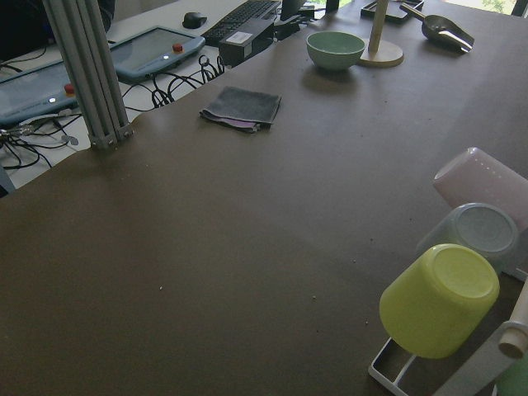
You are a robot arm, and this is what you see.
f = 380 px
Operator: Camera distance of the yellow-green cup near (433, 305)?
Robot: 10.9 inches.
Operator: Measure the yellow-green cup near (433, 305) for me, longest side.
Robot: 3.7 inches.
